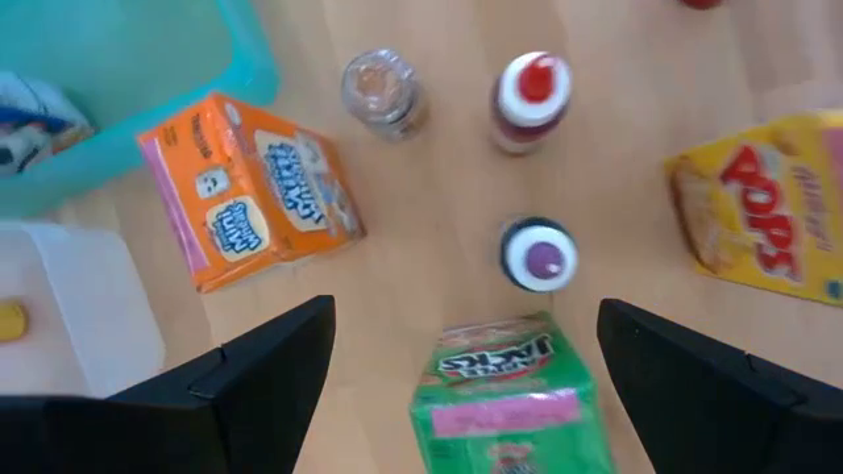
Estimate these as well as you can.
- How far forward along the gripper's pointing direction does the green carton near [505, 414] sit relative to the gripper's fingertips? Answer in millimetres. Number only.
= 28
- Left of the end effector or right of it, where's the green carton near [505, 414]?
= right
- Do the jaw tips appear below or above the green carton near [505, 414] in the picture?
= above
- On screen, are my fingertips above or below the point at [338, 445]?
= above
